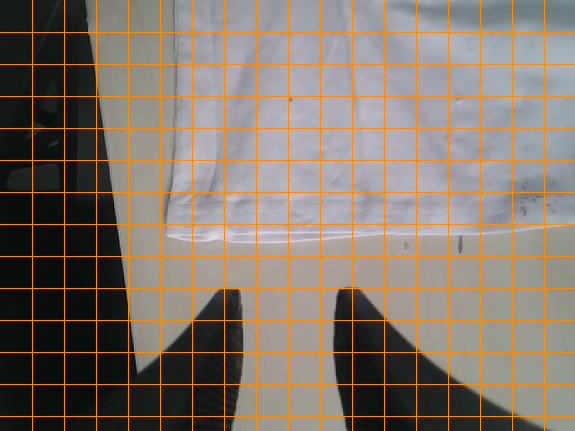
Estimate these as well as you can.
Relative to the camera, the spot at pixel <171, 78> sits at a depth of 31.3 centimetres.
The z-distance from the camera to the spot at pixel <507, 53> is 29.0 centimetres.
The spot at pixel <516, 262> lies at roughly 27.2 centimetres from the camera.
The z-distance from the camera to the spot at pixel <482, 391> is 26.4 centimetres.
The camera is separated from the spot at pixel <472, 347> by 26.8 centimetres.
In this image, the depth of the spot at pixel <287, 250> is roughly 28.7 centimetres.
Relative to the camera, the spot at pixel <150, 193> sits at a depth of 30.3 centimetres.
